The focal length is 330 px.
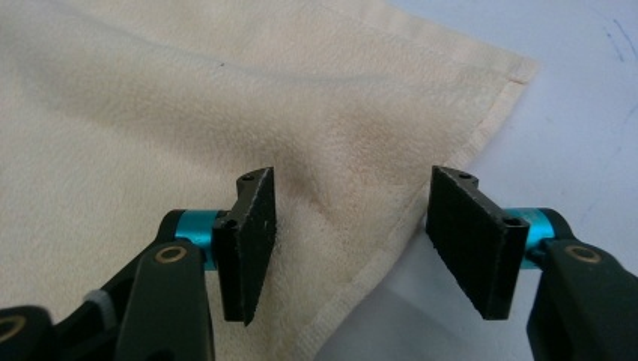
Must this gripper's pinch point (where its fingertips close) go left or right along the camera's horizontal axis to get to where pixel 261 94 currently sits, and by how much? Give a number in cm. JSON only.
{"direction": "left", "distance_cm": 2.8}

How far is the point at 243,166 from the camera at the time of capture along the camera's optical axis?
111 millimetres

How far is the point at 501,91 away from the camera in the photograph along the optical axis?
0.392 feet

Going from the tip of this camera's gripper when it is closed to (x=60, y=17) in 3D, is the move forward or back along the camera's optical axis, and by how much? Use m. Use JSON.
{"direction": "forward", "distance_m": 0.040}

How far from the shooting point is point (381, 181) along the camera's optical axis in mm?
99

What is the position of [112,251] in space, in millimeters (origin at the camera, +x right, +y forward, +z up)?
(-67, 105, -23)

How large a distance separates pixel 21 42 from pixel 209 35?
0.280 ft

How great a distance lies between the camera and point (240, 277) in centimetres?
7.0

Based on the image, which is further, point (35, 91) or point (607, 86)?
point (35, 91)

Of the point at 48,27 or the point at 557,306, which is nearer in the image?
the point at 557,306

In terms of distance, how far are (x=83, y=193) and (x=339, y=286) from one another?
0.327 ft

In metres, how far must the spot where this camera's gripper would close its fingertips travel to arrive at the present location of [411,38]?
0.07

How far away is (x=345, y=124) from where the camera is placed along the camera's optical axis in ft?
0.33

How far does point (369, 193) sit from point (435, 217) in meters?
0.02

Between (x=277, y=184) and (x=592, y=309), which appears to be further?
(x=277, y=184)

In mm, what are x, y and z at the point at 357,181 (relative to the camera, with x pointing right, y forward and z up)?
(12, 99, 0)

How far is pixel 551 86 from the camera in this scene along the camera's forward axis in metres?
0.12

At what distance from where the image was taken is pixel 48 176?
12.5 cm

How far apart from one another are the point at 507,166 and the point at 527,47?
5.2 centimetres

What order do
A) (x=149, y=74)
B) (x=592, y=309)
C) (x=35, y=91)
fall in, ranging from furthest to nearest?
(x=35, y=91) → (x=149, y=74) → (x=592, y=309)

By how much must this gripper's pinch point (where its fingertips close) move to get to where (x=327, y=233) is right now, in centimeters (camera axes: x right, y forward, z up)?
(-0.6, -1.6, -0.9)

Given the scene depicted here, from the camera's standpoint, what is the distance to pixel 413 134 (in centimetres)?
9.9

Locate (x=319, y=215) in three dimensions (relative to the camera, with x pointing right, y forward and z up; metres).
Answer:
(0.000, 0.099, -0.011)

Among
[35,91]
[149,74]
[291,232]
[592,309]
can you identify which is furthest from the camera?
[35,91]

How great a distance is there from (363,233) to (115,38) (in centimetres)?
13.1

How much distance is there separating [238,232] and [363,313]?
52mm

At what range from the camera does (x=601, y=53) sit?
121 mm
